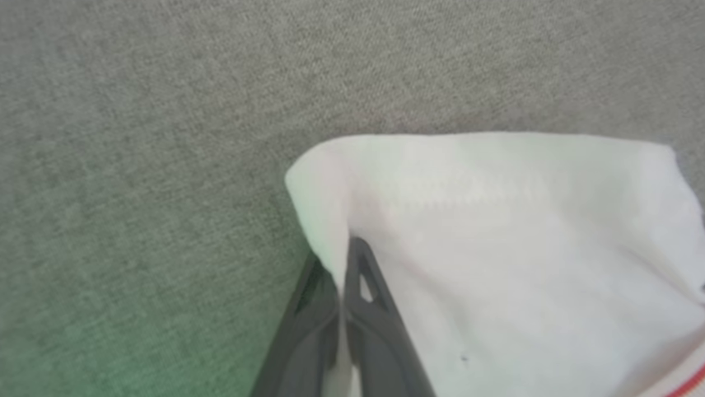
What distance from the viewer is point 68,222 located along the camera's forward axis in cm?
7.5

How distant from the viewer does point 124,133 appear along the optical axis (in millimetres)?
80

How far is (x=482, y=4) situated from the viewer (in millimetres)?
106

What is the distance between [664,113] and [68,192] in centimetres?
15.5

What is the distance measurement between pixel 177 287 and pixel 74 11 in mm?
60

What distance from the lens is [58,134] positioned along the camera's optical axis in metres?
0.077

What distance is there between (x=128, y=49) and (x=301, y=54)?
0.036 metres

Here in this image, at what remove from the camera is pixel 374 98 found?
0.310 feet

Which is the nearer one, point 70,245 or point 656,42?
point 70,245

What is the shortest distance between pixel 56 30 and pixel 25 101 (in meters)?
0.016

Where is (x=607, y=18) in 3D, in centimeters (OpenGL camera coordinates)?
(7.4, 5.3, -11.7)

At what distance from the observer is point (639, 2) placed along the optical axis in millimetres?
122

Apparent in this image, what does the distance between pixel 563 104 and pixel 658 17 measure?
0.166ft

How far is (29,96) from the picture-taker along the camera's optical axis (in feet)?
0.250

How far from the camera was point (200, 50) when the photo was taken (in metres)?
0.086

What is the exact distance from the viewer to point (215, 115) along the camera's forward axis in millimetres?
85

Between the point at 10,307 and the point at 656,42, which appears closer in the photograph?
the point at 10,307

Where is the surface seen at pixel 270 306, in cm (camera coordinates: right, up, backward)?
(-1.7, -2.3, -8.3)

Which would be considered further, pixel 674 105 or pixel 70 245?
pixel 674 105

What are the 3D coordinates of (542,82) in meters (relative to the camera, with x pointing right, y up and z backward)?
(0.051, 0.031, -0.108)

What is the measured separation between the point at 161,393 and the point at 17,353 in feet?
0.088
